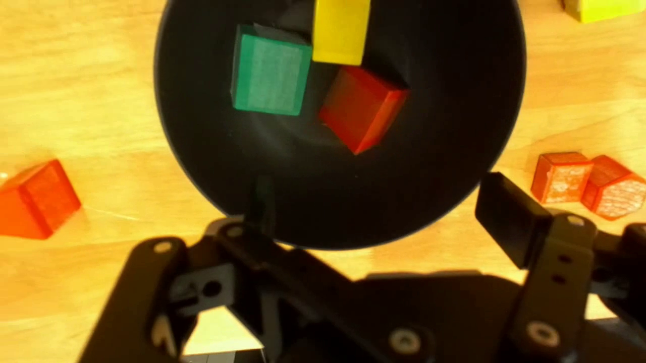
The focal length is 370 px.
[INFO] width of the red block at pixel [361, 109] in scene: 43 millimeters
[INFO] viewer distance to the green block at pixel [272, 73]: 195 millimeters
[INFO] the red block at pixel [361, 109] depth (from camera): 215 millimeters
